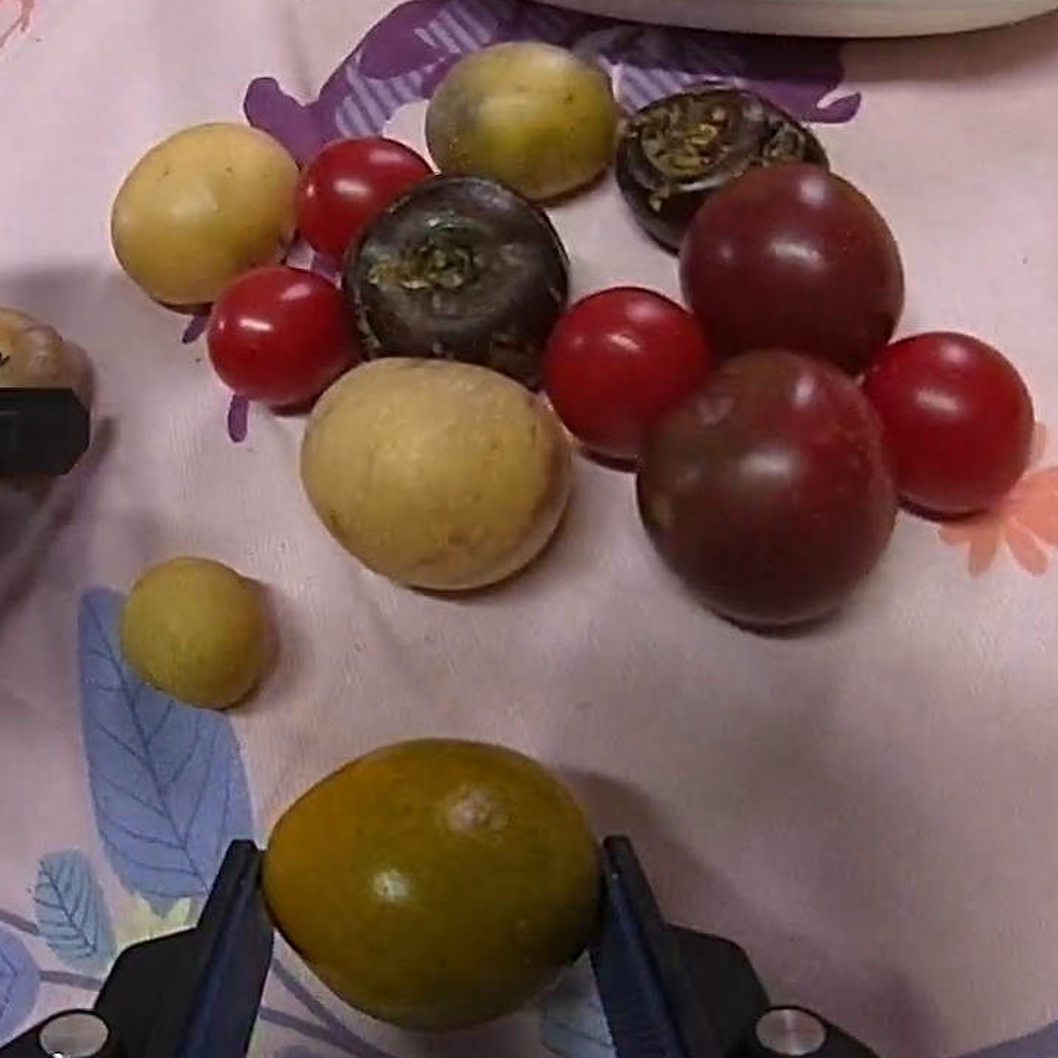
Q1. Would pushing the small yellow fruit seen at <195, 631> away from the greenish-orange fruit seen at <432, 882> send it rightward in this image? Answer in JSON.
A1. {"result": "no"}

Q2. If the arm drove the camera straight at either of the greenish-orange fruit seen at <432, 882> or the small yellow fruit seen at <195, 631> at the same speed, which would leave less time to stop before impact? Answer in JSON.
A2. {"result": "the greenish-orange fruit"}

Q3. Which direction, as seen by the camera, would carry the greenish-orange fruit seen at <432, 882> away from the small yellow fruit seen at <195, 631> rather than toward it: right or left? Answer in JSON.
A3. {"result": "right"}

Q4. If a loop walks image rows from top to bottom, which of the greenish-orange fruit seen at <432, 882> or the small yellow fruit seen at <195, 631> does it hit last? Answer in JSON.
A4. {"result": "the greenish-orange fruit"}

